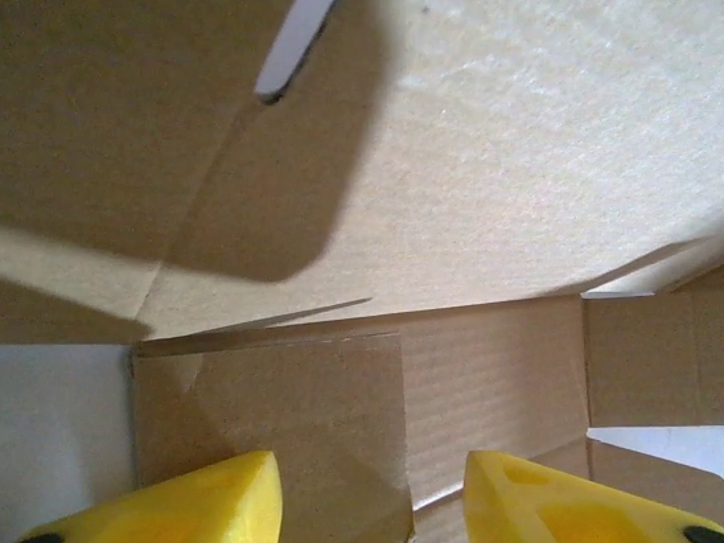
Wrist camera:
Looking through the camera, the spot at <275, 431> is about 3.8 inches away.
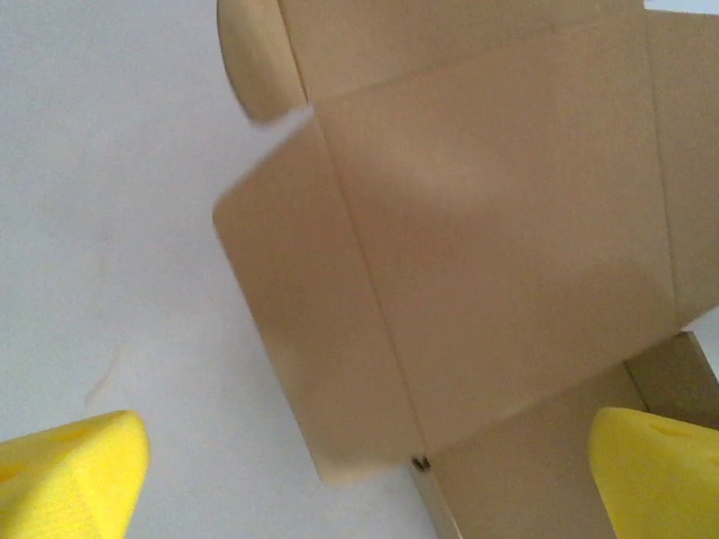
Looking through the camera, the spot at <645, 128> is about 7.2 inches away.
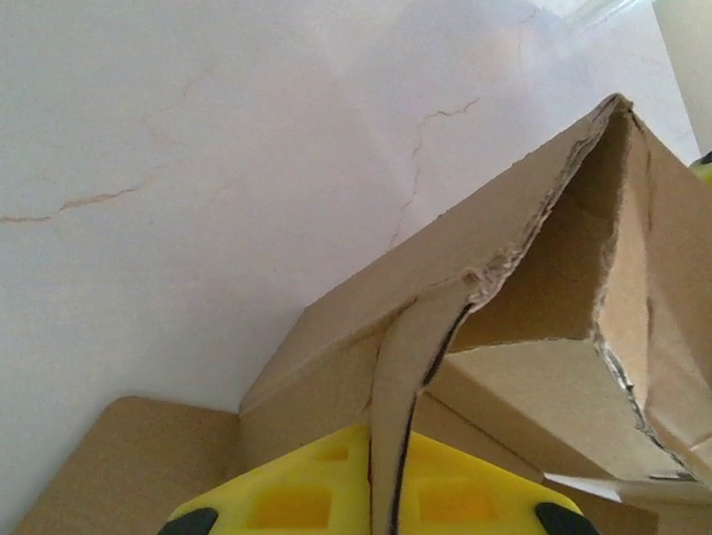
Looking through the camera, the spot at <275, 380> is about 6.2 inches away.
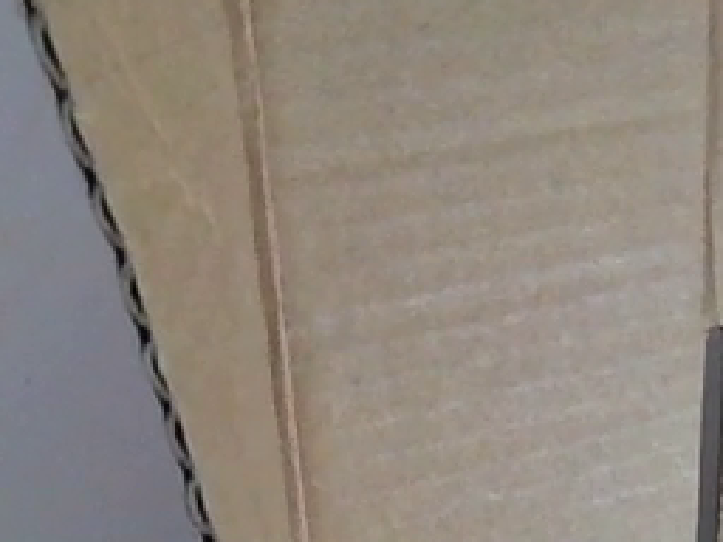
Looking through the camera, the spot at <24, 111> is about 9.7 inches away.
